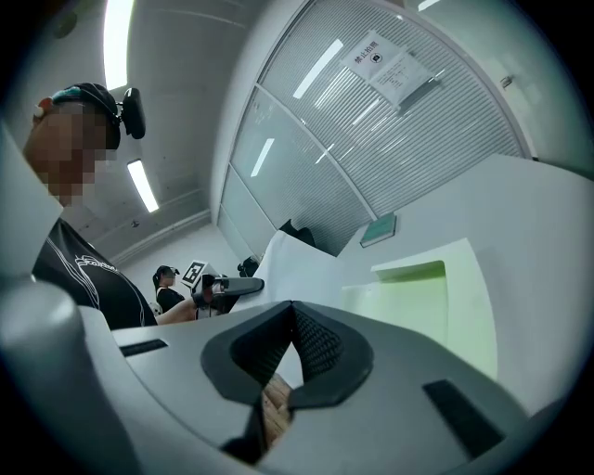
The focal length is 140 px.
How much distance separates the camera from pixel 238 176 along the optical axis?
181.7cm

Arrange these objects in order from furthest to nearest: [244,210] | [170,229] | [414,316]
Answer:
[170,229], [244,210], [414,316]

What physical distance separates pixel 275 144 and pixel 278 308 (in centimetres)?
143.1

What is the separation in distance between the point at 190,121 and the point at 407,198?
130.94 inches

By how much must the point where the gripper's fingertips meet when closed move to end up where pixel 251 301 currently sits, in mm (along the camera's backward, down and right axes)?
(-160, 86, -82)

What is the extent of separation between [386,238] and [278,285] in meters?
0.535

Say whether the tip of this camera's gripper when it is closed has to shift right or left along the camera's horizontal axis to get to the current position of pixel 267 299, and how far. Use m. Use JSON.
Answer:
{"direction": "left", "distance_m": 0.049}

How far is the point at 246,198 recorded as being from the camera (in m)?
1.927

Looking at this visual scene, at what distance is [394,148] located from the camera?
0.645m

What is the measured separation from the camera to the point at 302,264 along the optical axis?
1.015 ft

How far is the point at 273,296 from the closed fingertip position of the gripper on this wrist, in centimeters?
18.4

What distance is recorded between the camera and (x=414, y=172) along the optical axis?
632 mm

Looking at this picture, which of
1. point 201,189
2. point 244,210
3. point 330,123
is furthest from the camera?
point 201,189

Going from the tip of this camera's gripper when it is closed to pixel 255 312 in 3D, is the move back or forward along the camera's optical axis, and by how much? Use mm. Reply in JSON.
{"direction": "back", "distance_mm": 20}

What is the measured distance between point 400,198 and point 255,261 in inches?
104.41

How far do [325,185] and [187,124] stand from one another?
2796 millimetres

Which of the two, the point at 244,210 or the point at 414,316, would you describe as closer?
the point at 414,316

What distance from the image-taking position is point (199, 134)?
6.628ft

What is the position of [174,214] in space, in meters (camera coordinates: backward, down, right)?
(-3.029, -0.526, -3.226)

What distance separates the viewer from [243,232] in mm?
2525

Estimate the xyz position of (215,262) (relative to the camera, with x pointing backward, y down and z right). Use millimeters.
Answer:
(-3306, 713, -2054)

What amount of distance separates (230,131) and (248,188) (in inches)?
31.52

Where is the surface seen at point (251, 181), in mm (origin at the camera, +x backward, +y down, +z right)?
(-1687, -681, -567)

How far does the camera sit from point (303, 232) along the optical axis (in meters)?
1.266

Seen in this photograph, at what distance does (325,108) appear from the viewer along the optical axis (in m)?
0.763

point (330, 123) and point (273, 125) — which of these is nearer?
point (330, 123)
